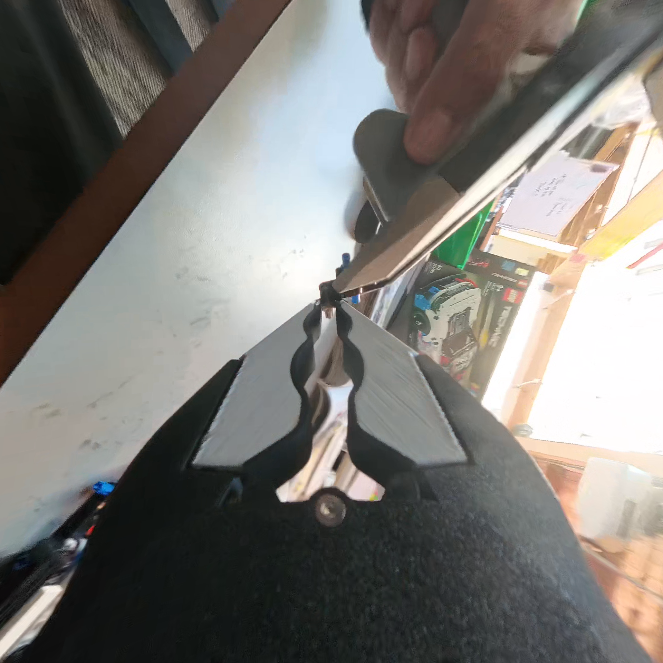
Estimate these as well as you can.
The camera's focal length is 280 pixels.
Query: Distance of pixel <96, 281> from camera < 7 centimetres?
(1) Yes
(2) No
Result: (2)
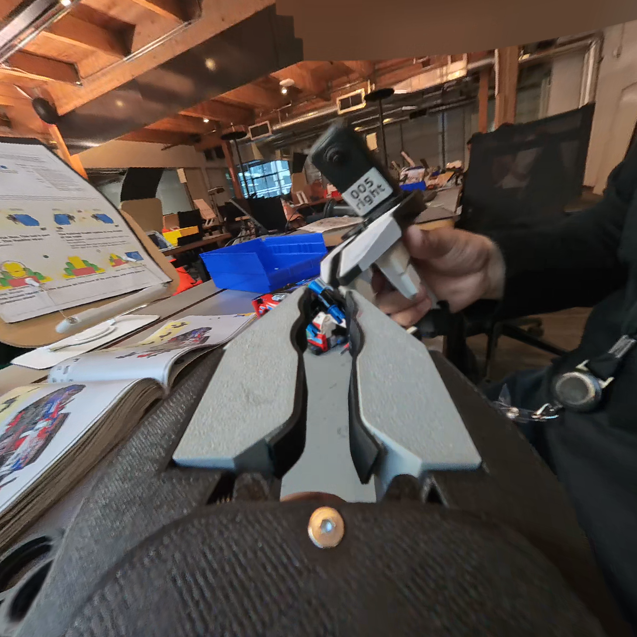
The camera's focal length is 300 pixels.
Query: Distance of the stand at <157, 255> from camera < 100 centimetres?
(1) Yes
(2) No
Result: (1)
